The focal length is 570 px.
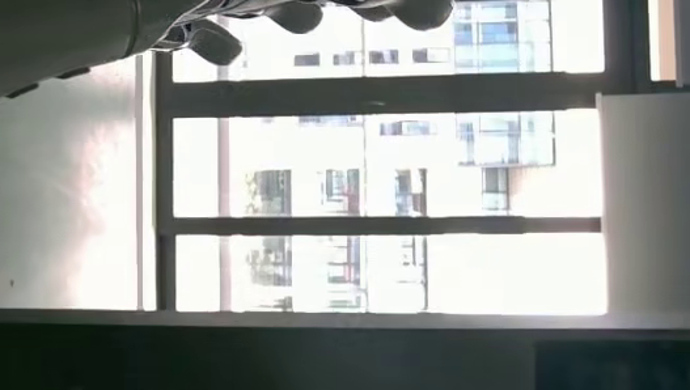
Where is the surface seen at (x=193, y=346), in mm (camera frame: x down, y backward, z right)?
(94, -353, -96)

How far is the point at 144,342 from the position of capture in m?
0.354

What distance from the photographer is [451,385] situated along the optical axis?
1.140 ft

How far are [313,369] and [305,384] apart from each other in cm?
1.0

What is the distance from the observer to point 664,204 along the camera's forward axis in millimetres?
1718

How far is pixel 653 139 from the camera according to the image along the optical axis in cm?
172.7

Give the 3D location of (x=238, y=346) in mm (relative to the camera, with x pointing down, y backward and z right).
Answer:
(93, -352, -66)

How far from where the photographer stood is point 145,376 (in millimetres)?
355

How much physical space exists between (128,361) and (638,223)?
1698 millimetres

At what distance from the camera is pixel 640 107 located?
1.733 m

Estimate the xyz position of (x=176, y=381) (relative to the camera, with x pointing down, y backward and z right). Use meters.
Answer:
(0.116, -0.354, -0.106)

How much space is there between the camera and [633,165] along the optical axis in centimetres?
173.5

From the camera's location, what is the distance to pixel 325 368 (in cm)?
35.0

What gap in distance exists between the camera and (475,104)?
6.168 feet

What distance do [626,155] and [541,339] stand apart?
1.584 m

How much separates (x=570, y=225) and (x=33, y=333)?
1.776 m
